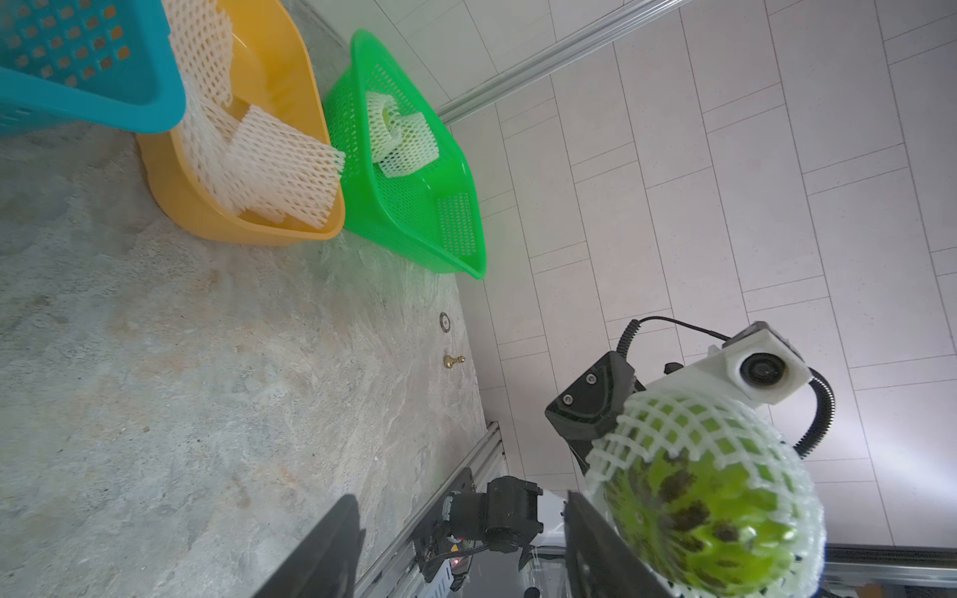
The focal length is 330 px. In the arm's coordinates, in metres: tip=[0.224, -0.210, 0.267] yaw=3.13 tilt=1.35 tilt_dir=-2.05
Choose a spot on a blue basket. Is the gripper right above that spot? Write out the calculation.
Blue basket: pixel (87, 63)
Where the gripper would land: (71, 528)
Gap right in the image ≈ -0.117 m (as if seen from straight overhead; perspective puts the point's pixel right of the landing spot)
Gap up in the image ≈ 0.206 m
Image right, in the arm's axes = (cos(yaw), sin(yaw)) = (cos(3.13), sin(3.13)) = (-1.000, 0.012)
Image up, in the arm's axes = (-sin(yaw), cos(yaw)) = (-0.012, -1.000)
Move = gap right × image right + gap up × image up = -0.117 × (-1.000, 0.012) + 0.206 × (-0.012, -1.000) = (0.115, -0.207) m
New position = tip + move = (0.224, -0.210) + (0.115, -0.207) = (0.339, -0.417) m
Length of the move = √(0.115² + (-0.207)²) = 0.237 m
Lined up (within 0.02 m)? 0.237 ≥ 0.02, so no
